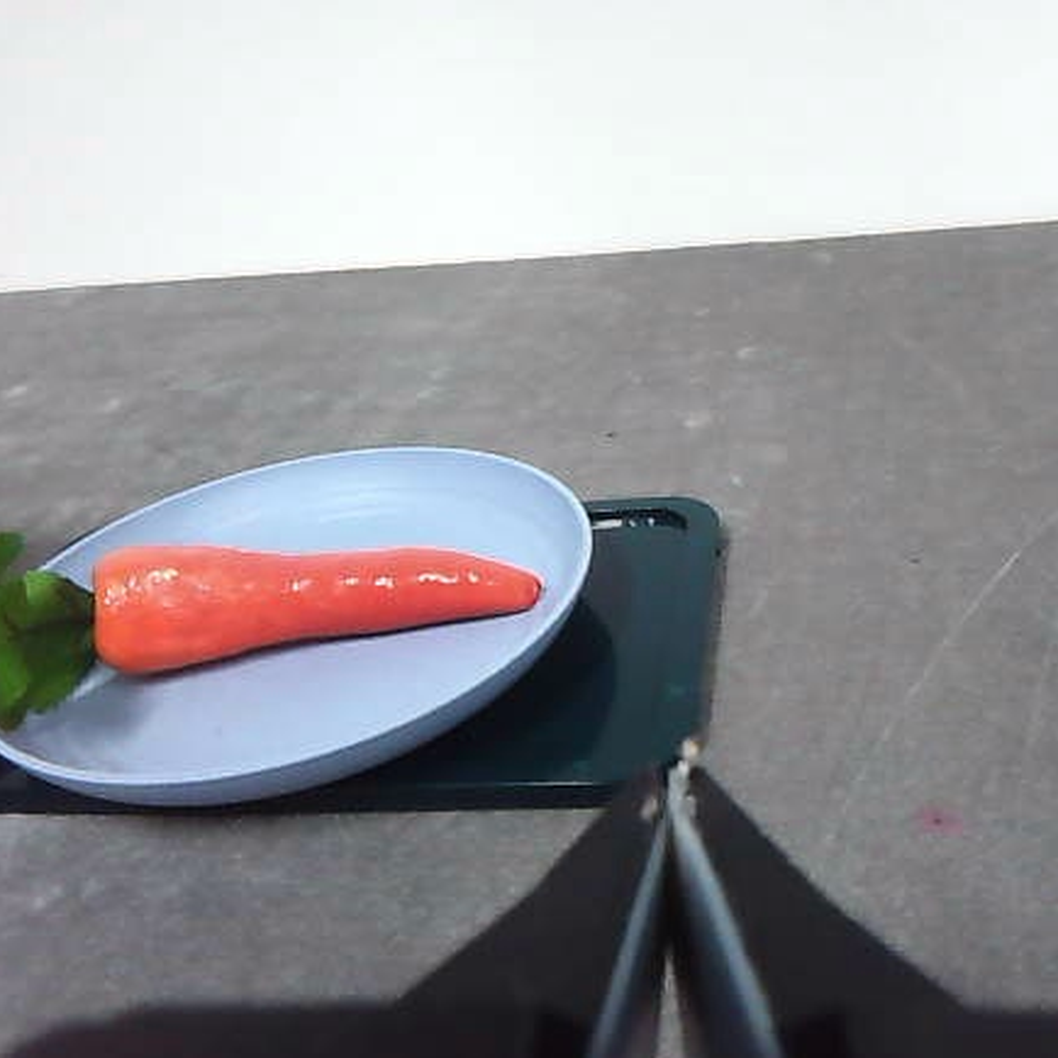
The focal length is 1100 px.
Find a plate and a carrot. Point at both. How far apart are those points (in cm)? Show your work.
Plate: pixel (279, 720), depth ≈ 33.3 cm
Carrot: pixel (176, 608), depth ≈ 33.6 cm
Offset in the image plane ≈ 4.7 cm
Depth offset = 33.6 - 33.3 = 0.3 cm
Distance = √(offset in the image plane² + depth offset²) = √(4.7² + 0.3²) = 4.7 cm
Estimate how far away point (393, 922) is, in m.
0.27
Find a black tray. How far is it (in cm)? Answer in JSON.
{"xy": [605, 708], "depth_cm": 32.6}
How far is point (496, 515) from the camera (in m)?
0.40
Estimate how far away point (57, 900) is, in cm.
29.0
